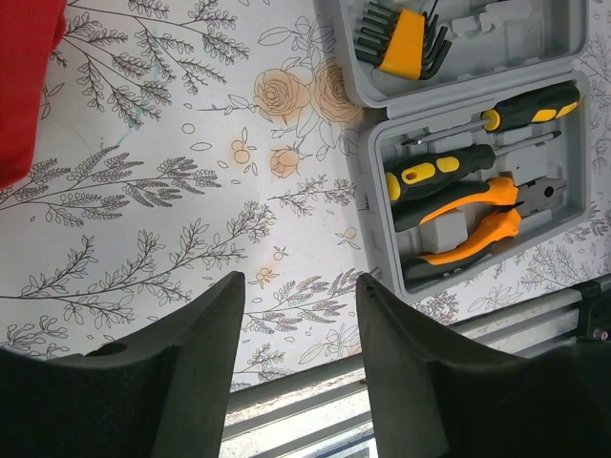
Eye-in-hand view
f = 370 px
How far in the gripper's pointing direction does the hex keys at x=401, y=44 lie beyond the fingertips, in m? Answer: 0.148 metres.
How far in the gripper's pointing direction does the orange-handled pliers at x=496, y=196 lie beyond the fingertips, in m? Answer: 0.104 metres.
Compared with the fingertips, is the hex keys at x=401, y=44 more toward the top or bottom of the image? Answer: Top.
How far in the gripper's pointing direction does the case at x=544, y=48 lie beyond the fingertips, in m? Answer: 0.204 metres.
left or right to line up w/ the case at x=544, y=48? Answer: Right.
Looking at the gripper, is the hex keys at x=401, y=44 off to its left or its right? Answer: Right.
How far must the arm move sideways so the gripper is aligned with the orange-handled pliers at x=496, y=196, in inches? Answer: 5.4 inches right.
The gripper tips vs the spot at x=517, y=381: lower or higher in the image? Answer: Higher.
